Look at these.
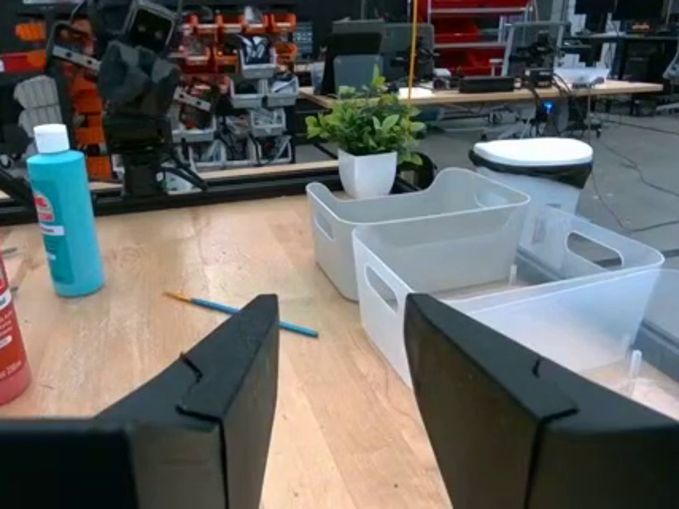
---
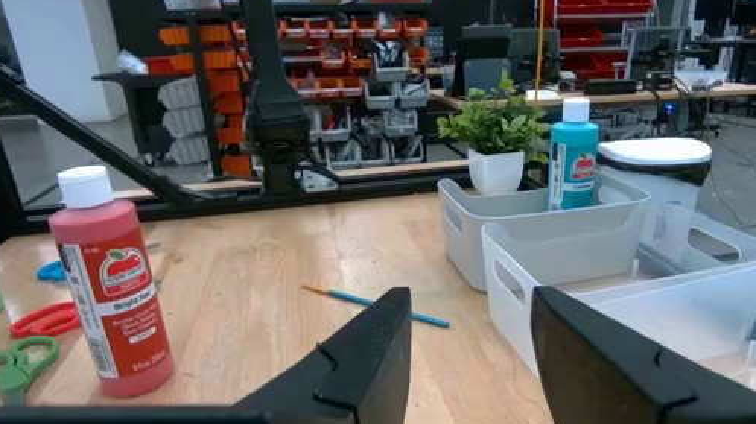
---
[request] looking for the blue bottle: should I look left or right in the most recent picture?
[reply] Right.
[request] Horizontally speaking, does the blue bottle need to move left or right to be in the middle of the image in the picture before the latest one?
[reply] Right.
